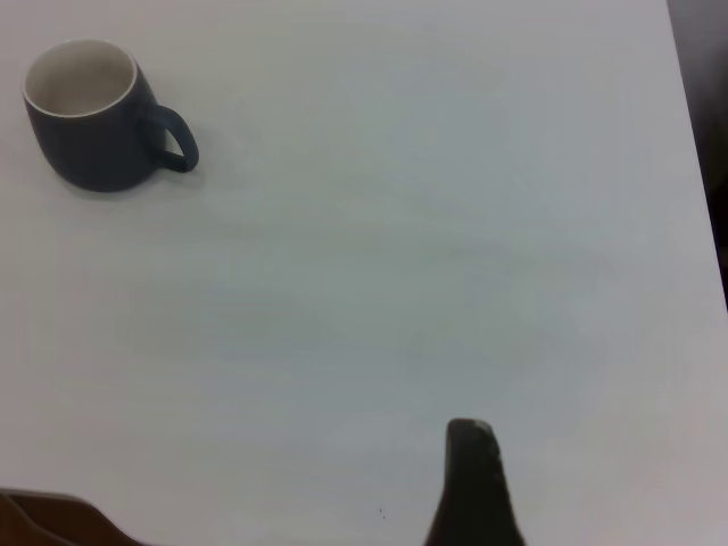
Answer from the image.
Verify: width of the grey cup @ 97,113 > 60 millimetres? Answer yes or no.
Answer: Yes
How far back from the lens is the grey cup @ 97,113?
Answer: Maybe 18.8 inches.
